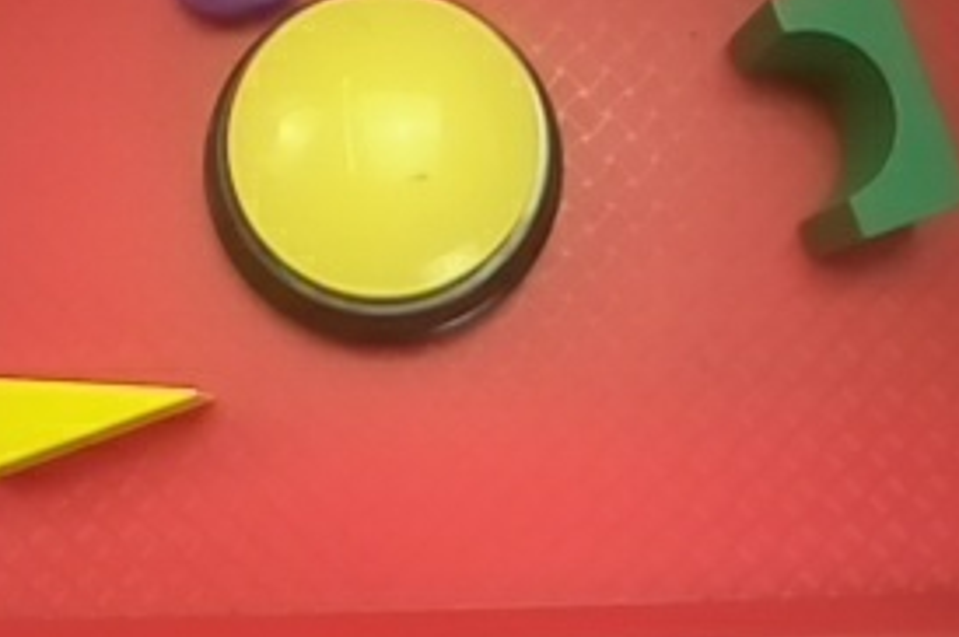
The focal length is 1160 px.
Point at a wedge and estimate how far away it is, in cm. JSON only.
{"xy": [50, 425], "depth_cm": 26.4}
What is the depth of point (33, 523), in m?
0.29
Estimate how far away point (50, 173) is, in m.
0.29
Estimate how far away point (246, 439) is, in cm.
29.0
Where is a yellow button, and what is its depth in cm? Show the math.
Pixel: (386, 152)
Edge pixels: (208, 164), (558, 164)
Size in the image = 558 - 208 = 350 px
True size ≈ 8.1 cm
Distance = focal length × true size / size in the image = 1160 × 8.1 / 350 = 26.8 cm
